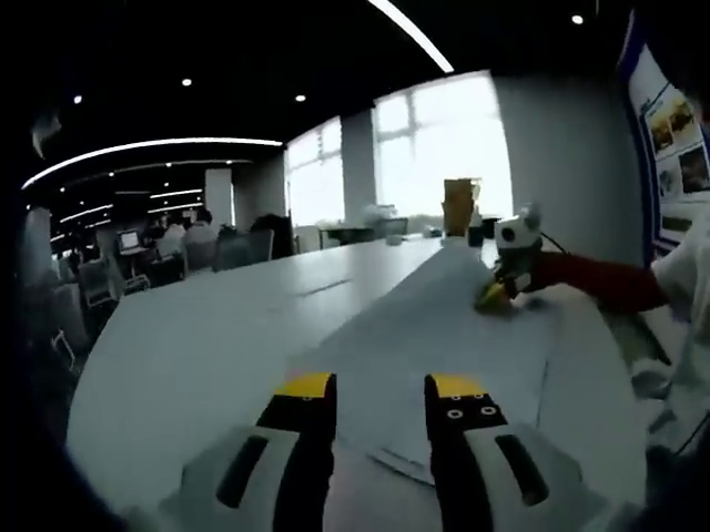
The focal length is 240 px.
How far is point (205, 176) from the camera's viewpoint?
4151mm

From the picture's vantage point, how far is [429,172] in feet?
8.495

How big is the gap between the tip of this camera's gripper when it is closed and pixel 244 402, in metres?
0.153

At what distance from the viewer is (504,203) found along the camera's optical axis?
212.2 centimetres

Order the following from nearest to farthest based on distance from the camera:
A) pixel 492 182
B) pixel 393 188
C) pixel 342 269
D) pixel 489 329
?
pixel 489 329 → pixel 342 269 → pixel 492 182 → pixel 393 188

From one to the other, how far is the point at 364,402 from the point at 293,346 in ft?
0.471

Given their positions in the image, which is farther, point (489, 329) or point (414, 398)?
point (489, 329)

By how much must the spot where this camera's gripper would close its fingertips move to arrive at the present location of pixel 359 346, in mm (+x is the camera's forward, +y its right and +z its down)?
(158, -18, 50)

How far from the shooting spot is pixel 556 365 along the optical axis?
18.2 cm

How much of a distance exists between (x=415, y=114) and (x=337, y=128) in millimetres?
1424

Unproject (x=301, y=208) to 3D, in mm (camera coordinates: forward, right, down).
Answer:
(4234, -1443, -1103)

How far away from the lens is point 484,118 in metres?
2.001

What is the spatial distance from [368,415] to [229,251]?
1.319 m

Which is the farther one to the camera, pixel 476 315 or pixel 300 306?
pixel 300 306

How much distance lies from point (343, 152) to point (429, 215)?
1.740 m

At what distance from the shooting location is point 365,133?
2979 millimetres

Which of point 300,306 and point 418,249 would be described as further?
point 418,249

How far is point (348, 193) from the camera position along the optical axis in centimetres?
335.8

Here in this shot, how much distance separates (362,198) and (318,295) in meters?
2.915

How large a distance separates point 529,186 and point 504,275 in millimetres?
2184

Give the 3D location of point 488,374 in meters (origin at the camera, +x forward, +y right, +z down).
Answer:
(0.199, 0.113, 0.109)

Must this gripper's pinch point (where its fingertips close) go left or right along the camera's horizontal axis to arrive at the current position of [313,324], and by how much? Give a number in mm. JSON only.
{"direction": "left", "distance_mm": 97}

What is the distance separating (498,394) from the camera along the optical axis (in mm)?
167

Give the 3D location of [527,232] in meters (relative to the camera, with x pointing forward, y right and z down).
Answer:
(0.318, 0.243, -0.055)

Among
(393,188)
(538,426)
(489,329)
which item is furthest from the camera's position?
(393,188)

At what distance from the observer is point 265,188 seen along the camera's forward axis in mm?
5068

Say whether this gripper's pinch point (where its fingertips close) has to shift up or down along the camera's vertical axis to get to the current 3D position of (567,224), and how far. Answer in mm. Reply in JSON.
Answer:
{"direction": "up", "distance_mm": 459}
